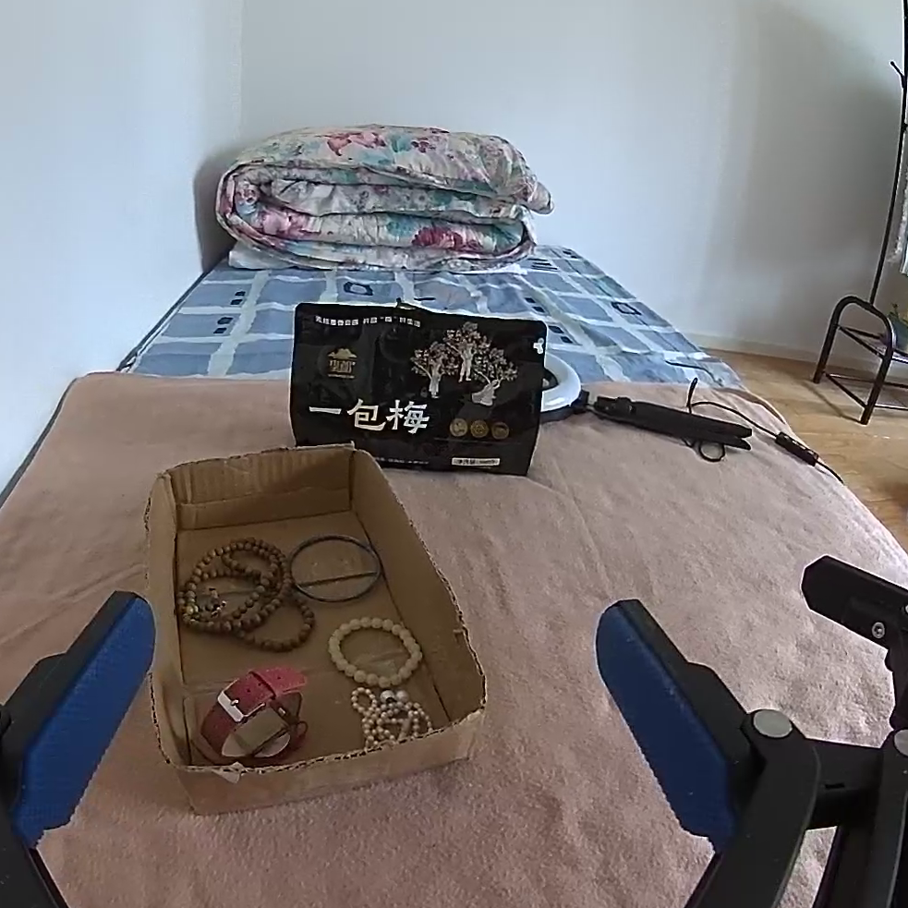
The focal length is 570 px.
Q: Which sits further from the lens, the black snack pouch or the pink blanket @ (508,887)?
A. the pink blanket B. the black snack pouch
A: B
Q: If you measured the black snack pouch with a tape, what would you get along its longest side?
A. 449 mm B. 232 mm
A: B
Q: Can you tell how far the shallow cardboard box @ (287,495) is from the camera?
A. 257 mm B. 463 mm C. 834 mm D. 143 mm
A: B
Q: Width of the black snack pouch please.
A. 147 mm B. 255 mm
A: A
